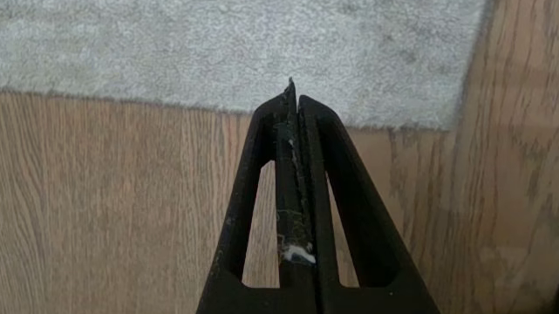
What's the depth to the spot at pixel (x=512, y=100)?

0.492 meters.

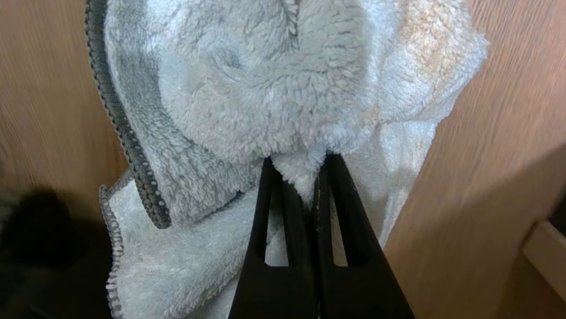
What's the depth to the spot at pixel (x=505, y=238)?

0.564 meters.

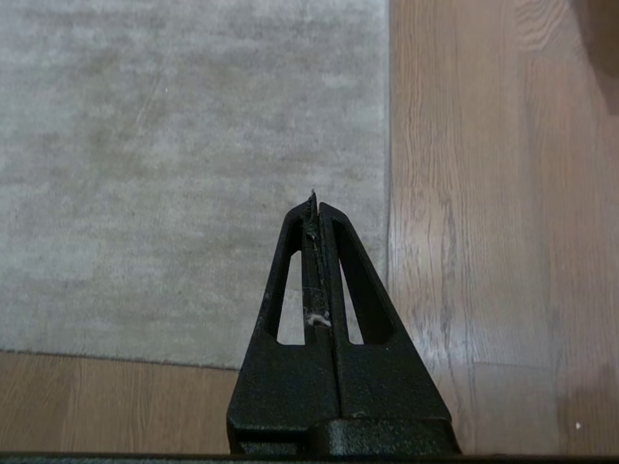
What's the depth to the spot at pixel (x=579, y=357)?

0.702 meters.

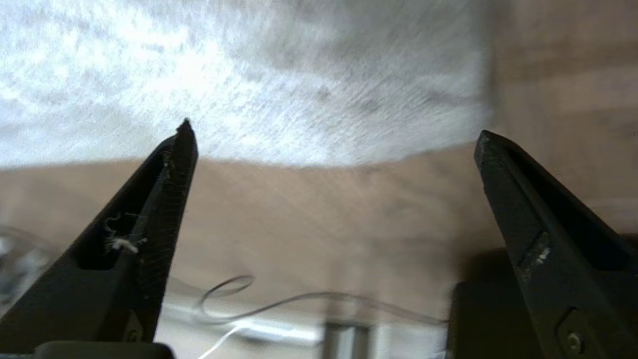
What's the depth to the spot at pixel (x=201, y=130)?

0.305 meters.

